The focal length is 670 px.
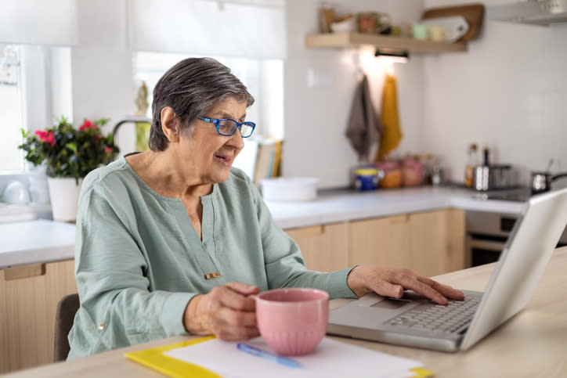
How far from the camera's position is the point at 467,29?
3787mm

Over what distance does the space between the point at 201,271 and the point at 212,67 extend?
43 centimetres

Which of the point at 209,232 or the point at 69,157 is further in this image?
the point at 69,157

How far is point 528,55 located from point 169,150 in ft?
9.09

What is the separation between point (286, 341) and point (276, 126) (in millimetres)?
2722

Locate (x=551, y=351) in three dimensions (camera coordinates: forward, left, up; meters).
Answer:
(0.94, -0.38, -0.23)

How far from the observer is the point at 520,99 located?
3.71 meters

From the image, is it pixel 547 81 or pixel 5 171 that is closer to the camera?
pixel 5 171

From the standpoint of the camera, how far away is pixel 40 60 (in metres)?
2.75

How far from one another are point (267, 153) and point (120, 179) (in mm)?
2041

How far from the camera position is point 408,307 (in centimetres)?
112

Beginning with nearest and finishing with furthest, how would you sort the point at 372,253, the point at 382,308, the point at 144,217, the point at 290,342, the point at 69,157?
the point at 290,342 → the point at 382,308 → the point at 144,217 → the point at 69,157 → the point at 372,253

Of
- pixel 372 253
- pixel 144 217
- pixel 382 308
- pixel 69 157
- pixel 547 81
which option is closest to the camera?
pixel 382 308

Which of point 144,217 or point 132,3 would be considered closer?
point 144,217

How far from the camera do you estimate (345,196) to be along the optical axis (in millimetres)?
3516

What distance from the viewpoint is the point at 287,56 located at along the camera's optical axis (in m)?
3.45

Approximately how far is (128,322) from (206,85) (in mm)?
537

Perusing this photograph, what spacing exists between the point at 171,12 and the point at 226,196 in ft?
5.28

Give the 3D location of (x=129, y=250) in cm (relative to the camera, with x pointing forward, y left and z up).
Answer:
(124, 29, -11)

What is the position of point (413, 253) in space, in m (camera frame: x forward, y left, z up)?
(3.26, -0.63, -0.31)

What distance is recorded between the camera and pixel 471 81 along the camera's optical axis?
3.94 metres

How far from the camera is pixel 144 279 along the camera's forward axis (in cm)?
122

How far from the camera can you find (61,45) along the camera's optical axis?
262 centimetres
